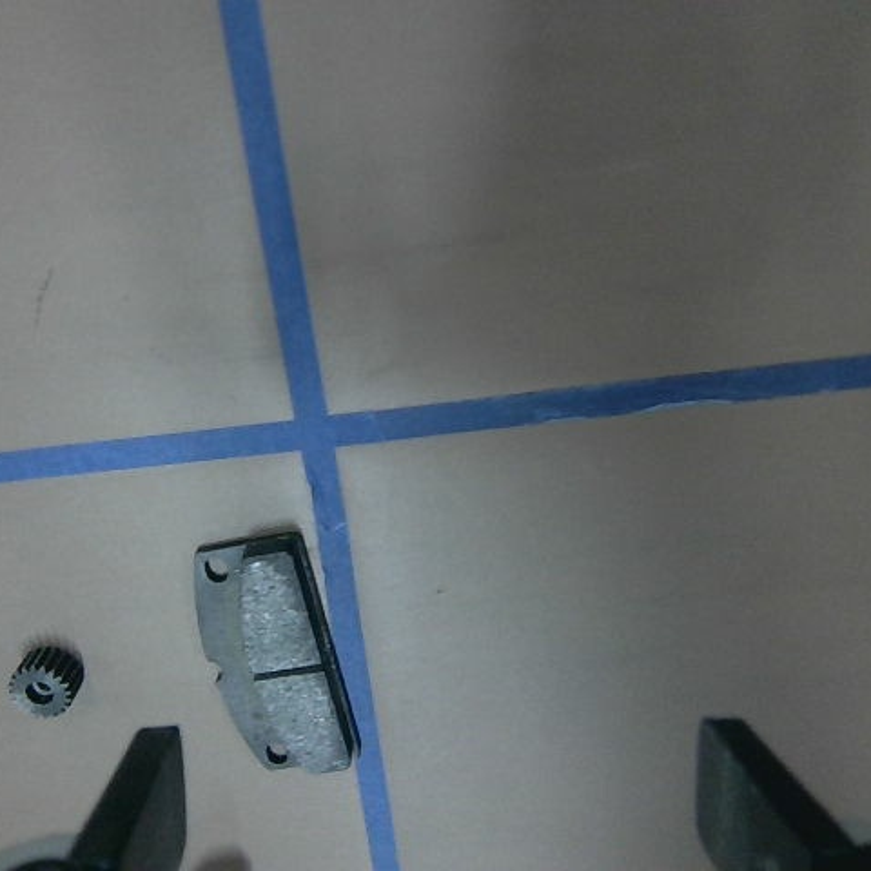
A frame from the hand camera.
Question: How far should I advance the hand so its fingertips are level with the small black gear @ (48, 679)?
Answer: The small black gear @ (48, 679) is 11.4 centimeters ahead.

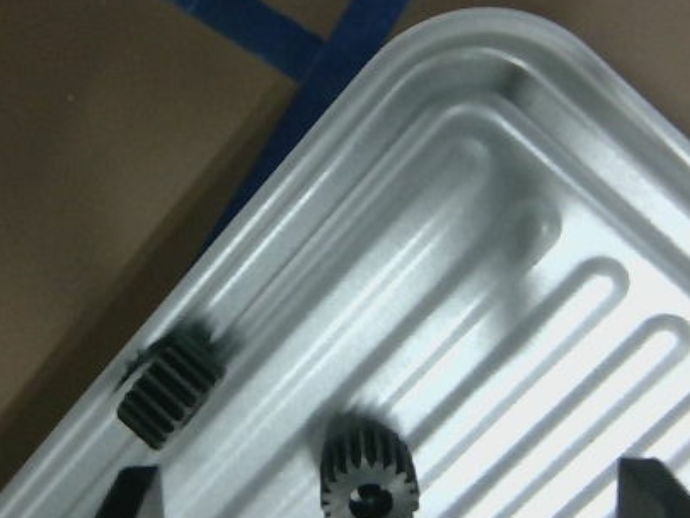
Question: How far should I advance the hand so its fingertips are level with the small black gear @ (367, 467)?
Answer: The small black gear @ (367, 467) is 0.8 centimeters ahead.

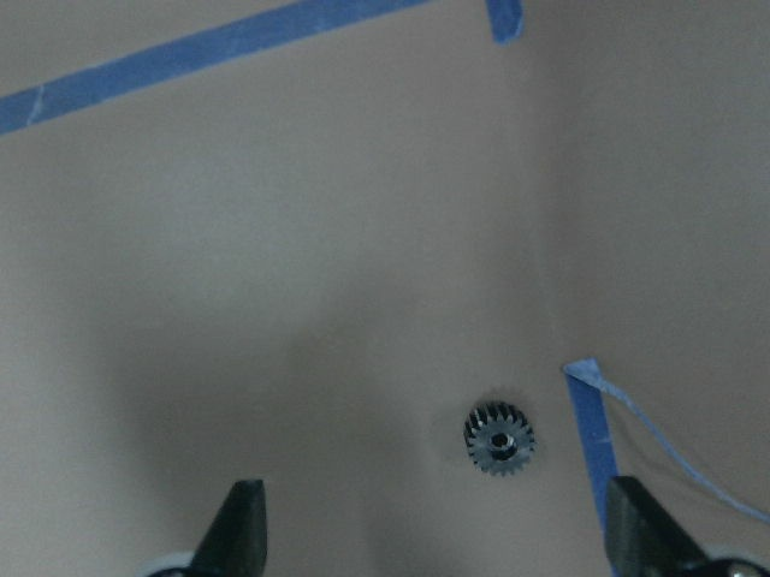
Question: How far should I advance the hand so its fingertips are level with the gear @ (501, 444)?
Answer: The gear @ (501, 444) is 2.4 centimeters ahead.

